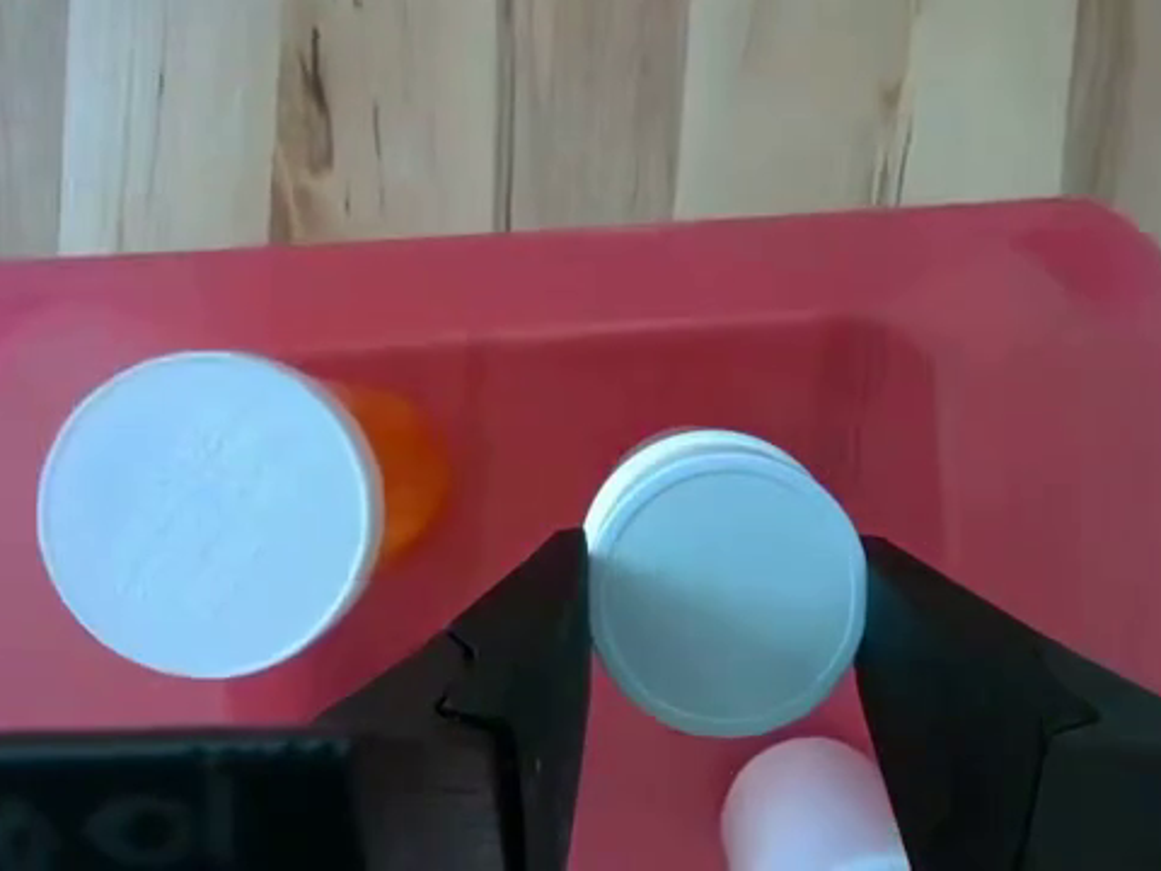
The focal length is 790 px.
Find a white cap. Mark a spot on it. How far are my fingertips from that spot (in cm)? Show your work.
Where the fingertips would meet: pixel (734, 579), depth ~ 11.0 cm
White cap: pixel (211, 480), depth ~ 10.6 cm
Ahead = object depth - fingertip depth = 10.6 - 11.0 = -0.4 cm
Right of the fingertips ~ -7.2 cm
Down from the fingertips ~ -1.4 cm
Distance = sqrt(ahead**2 + right**2 + down**2) = sqrt((-0.4)**2 + (-7.2)**2 + (-1.4)**2) = 7.3 cm
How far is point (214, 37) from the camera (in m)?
0.167
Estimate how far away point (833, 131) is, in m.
0.176
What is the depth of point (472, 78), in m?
0.171
